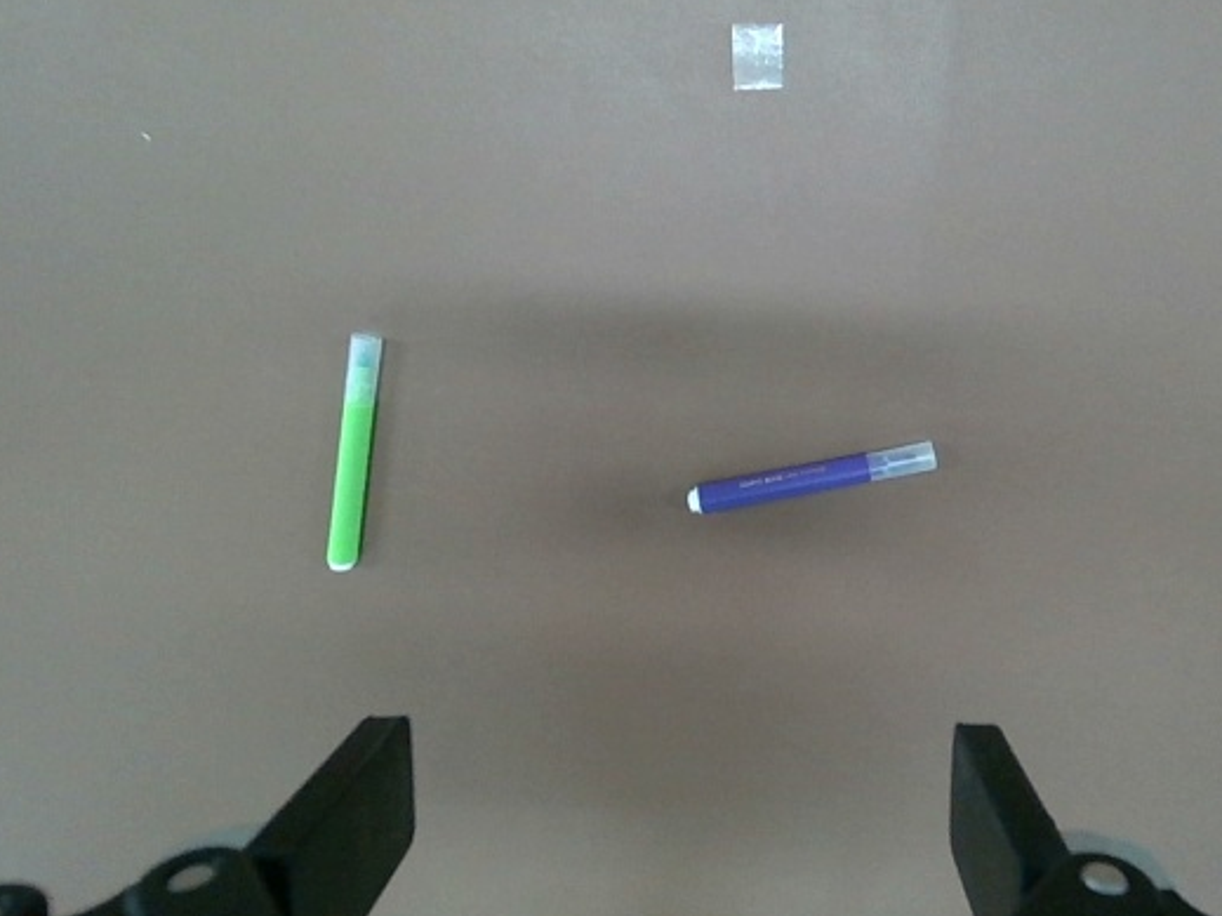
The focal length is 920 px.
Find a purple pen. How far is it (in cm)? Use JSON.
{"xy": [813, 479], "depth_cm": 48.6}
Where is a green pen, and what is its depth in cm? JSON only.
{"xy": [349, 453], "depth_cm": 49.1}
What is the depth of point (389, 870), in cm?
13.9
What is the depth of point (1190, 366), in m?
0.48
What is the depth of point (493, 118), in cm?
45.2
